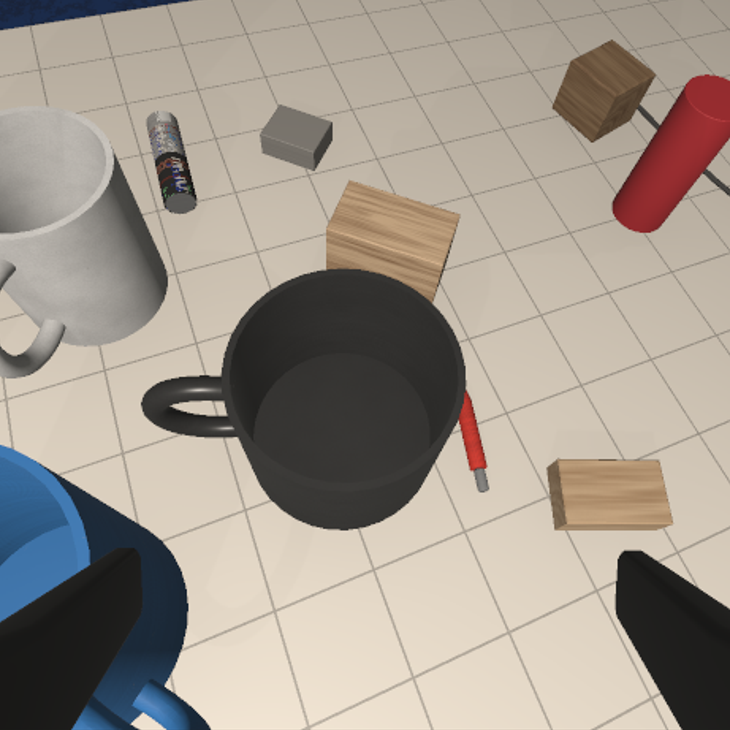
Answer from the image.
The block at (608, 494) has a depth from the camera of 26.6 cm.
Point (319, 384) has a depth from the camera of 29.7 cm.
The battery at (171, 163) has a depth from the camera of 33.5 cm.
